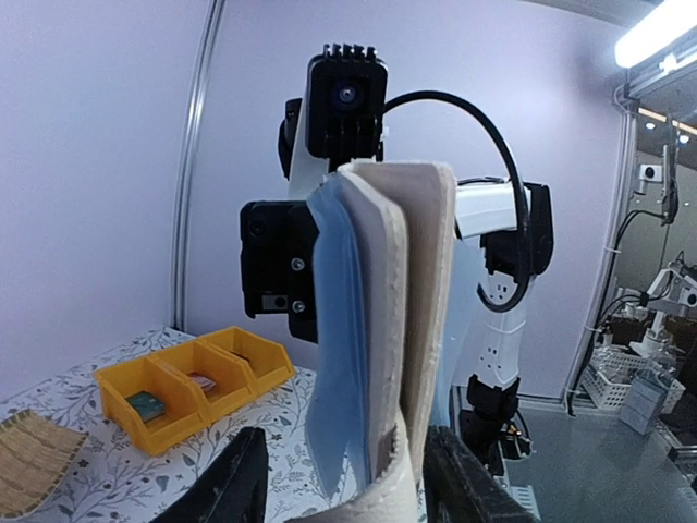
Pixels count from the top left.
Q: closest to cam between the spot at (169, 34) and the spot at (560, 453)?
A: Pretty sure it's the spot at (560, 453).
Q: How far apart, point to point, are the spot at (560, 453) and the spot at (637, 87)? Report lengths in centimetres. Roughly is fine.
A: approx 74 centimeters
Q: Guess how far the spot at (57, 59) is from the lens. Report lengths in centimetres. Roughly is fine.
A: Roughly 44 centimeters from the viewpoint.
